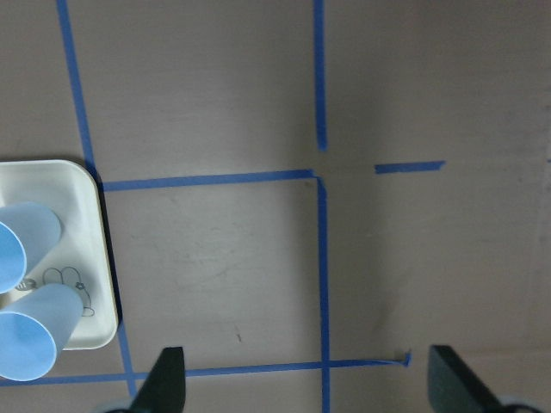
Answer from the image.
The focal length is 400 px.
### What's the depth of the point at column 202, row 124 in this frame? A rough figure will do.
0.40 metres

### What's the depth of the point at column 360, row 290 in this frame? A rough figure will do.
0.46 metres

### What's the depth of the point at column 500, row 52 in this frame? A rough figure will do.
0.39 metres

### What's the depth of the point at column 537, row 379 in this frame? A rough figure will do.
0.50 metres

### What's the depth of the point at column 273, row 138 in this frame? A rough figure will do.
0.41 metres

